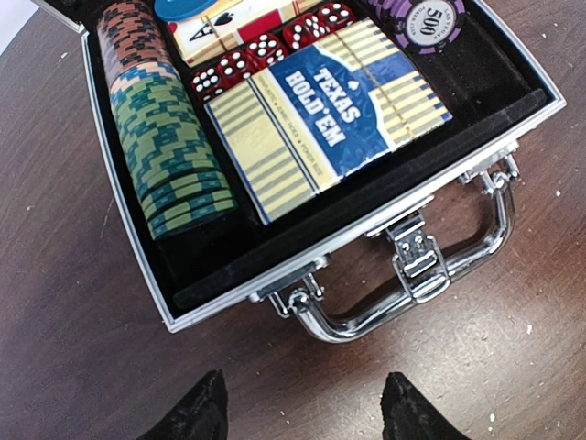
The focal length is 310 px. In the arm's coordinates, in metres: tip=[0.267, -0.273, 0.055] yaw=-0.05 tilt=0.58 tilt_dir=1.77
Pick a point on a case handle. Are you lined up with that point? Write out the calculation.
Case handle: pixel (426, 274)
Where the gripper would land: (318, 354)
Error right in the image ≈ 0.046 m
Error up in the image ≈ 0.037 m
Image right, in the arm's axes = (cos(yaw), sin(yaw)) = (cos(-0.05), sin(-0.05)) = (0.999, -0.050)
Image up, in the arm's axes = (-sin(yaw), cos(yaw)) = (0.050, 0.999)
Move = error right · image right + error up · image up = 0.046 · (0.999, -0.050) + 0.037 · (0.050, 0.999) = (0.048, 0.035) m
Target = tip + move = (0.267, -0.273) + (0.048, 0.035) = (0.315, -0.238) m
Distance to move = √(0.048² + 0.035²) = 0.059 m
Lined up (within 0.02 m)? 0.059 ≥ 0.02, so no
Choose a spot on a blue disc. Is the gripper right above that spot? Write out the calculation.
Blue disc: pixel (181, 11)
Where the gripper would land: (318, 354)
Error right in the image ≈ -0.069 m
Error up in the image ≈ 0.175 m
Image right, in the arm's axes = (cos(yaw), sin(yaw)) = (cos(-0.05), sin(-0.05)) = (0.999, -0.050)
Image up, in the arm's axes = (-sin(yaw), cos(yaw)) = (0.050, 0.999)
Move = error right · image right + error up · image up = -0.069 · (0.999, -0.050) + 0.175 · (0.050, 0.999) = (-0.060, 0.178) m
Target = tip + move = (0.267, -0.273) + (-0.060, 0.178) = (0.207, -0.095) m
Distance to move = √((-0.060)² + 0.178²) = 0.188 m
Lined up (within 0.02 m)? 0.188 ≥ 0.02, so no
